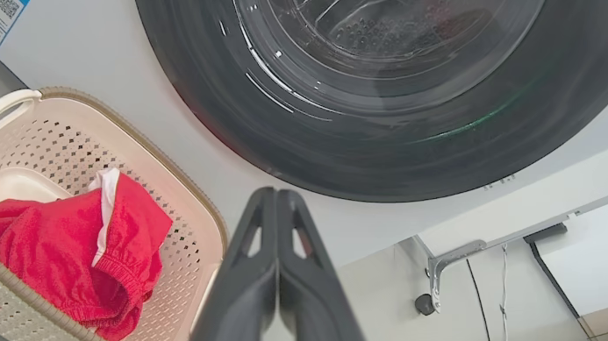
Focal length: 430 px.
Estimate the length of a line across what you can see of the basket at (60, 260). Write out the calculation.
Actual size ≈ 22.4 cm
Edges: (6, 338), (145, 138)
Size in the image = √((145 - 6)² + (338 - 138)²) = 244 px
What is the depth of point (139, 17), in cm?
43.8
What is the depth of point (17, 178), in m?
0.459
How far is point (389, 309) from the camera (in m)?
1.081
